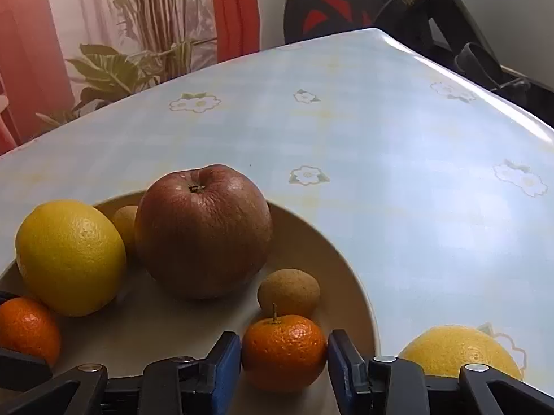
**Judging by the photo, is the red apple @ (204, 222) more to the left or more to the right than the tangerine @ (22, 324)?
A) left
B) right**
B

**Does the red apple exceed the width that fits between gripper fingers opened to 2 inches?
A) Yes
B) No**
A

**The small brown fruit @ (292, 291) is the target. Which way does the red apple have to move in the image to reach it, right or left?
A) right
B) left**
A

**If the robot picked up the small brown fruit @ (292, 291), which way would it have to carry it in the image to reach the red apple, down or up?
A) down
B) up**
B

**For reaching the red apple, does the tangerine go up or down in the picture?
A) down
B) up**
B

